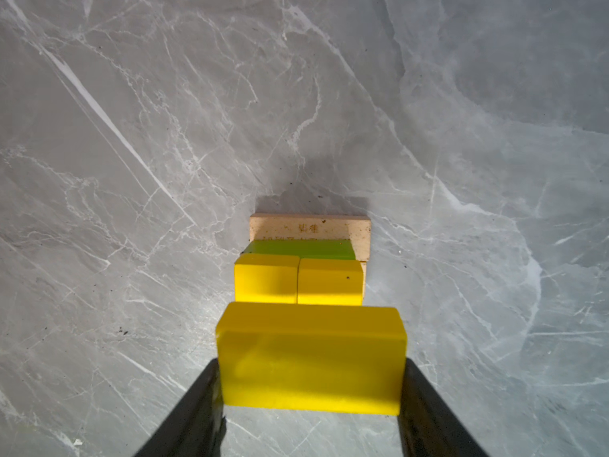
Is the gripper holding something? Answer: Yes, there is a block between its fingers.
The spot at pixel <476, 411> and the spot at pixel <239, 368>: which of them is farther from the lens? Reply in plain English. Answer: The spot at pixel <476, 411> is deeper.
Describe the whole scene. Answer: The camera looks down at a grey, marble-patterned surface with white veins. Black gripper fingers hold a yellow block near the bottom of the view. Beyond it are two smaller yellow blocks, a green piece and a tan, wood-like piece grouped together.
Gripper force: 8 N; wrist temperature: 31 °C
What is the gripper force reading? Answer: 8 N
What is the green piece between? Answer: The tan piece and the two smaller yellow blocks.
